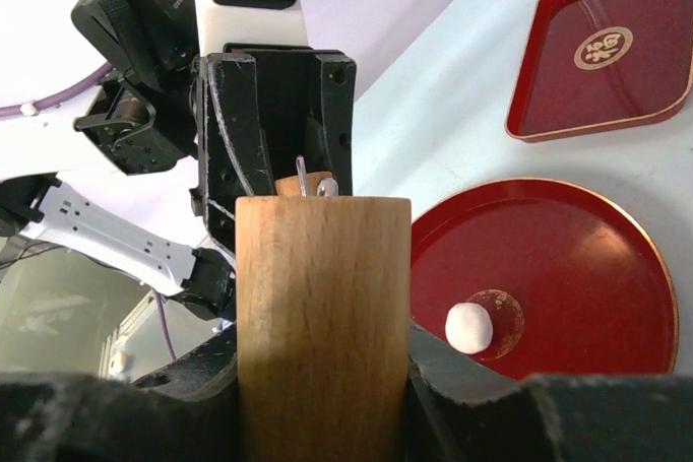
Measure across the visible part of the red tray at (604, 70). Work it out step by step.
Actual span ≈ 17.1 cm
Edges: (519, 71), (692, 71)
Span in the image = 692 - 519 = 173 px
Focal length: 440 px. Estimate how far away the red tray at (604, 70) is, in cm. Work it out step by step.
Distance from the camera = focal length * actual span / span in the image = 440 * 17.1 / 173 = 43.5 cm
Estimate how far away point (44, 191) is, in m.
0.48
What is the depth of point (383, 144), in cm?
67.5
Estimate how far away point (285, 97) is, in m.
0.23
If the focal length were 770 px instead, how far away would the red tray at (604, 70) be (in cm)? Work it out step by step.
Distance from the camera = focal length * actual span / span in the image = 770 * 17.1 / 173 = 76.1 cm
